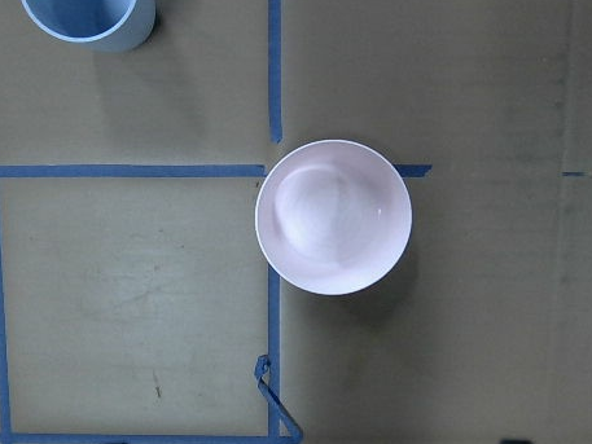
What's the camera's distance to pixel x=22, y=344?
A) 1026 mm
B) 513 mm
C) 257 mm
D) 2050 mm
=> B
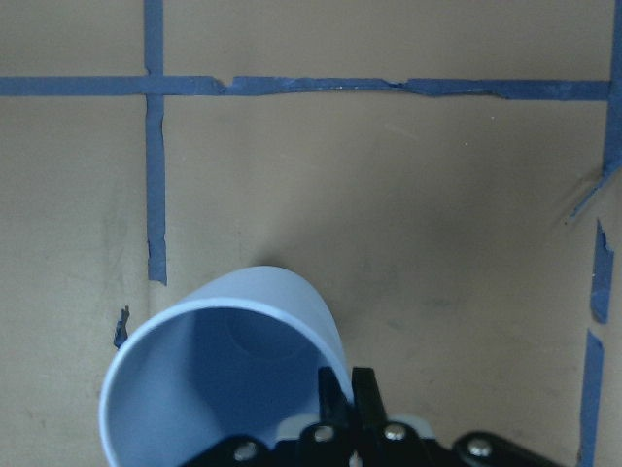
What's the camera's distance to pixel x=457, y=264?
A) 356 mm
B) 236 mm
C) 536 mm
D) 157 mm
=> B
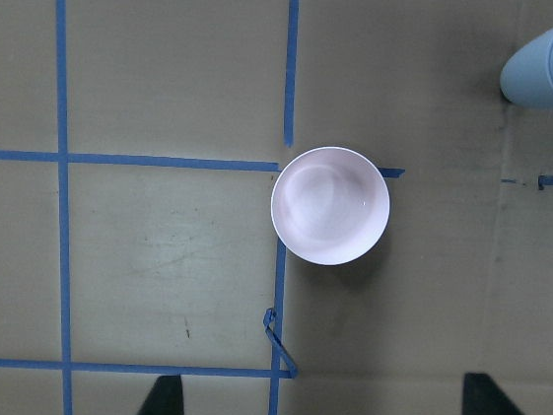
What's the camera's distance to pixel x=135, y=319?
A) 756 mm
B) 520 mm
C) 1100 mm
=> B
